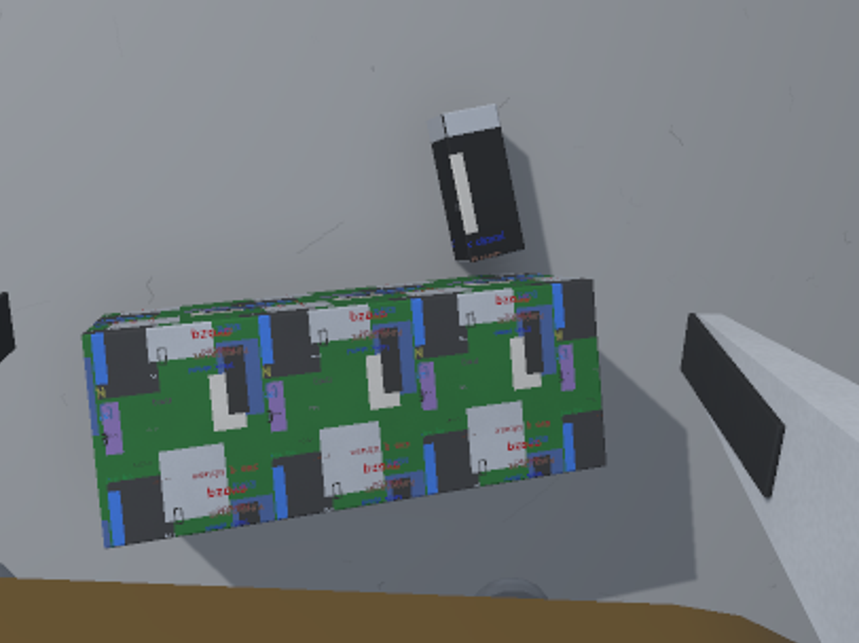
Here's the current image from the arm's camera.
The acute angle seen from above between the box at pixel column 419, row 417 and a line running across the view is 5°.
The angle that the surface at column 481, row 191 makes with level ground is 0°.
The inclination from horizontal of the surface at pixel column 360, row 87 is 0°.
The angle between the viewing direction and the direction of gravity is 17°.
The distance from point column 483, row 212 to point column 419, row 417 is 0.112 meters.
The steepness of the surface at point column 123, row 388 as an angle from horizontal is 0°.
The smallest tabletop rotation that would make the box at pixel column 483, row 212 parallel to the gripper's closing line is 76°.
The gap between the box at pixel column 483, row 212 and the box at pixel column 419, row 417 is 0.008 meters.
